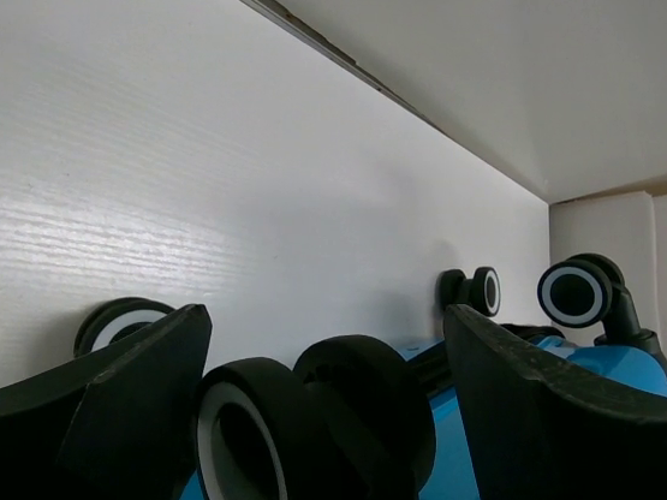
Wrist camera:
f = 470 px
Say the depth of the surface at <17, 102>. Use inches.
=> 9.2
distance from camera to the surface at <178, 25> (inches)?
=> 12.0
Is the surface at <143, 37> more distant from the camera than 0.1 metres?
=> yes
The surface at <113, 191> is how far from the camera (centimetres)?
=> 26.3
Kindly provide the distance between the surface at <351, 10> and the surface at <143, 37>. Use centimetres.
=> 17.5
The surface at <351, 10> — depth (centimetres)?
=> 38.2
